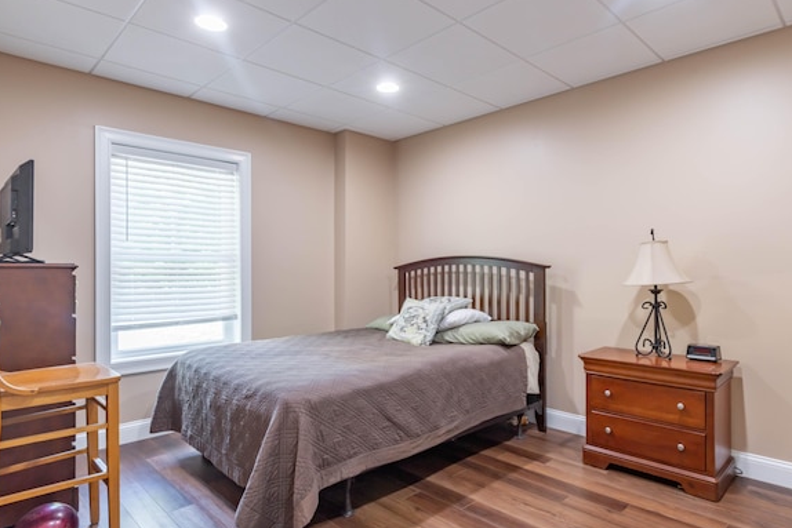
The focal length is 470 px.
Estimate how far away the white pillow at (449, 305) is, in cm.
375.5
